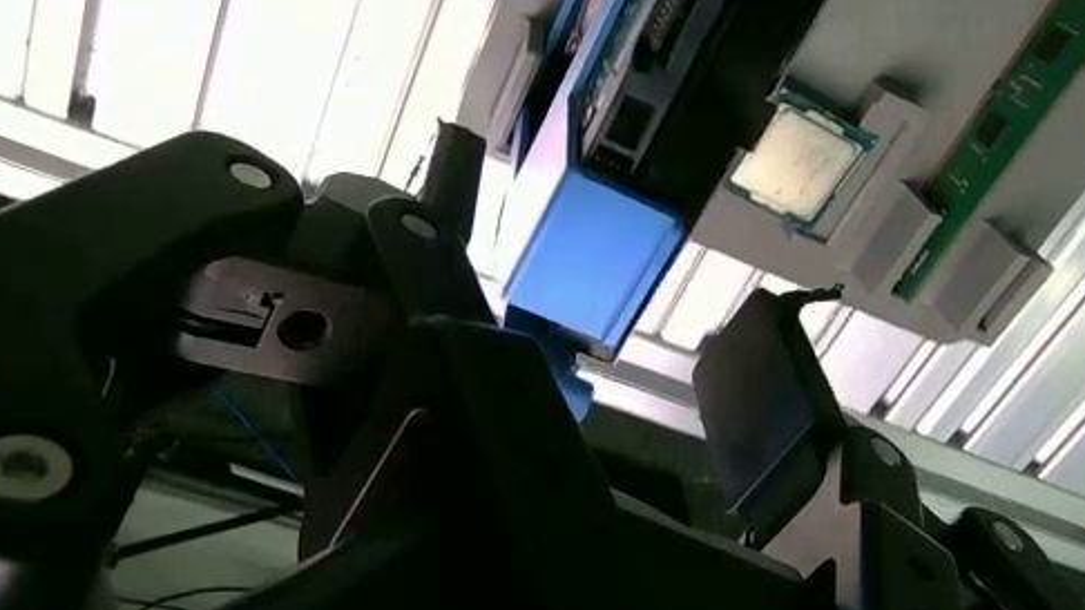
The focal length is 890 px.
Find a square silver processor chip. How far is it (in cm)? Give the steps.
Position in the image: (802, 161)
Edges: (767, 207), (825, 123)
Size in pixels = √((825 − 767)² + (207 − 123)²) = 102 px
Real size ≈ 3.2 cm
Depth = focal length × real size ÷ size in pixels = 890 × 3.2 ÷ 102 = 27.9 cm
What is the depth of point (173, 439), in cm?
127.5
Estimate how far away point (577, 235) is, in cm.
14.4
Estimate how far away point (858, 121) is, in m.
0.281
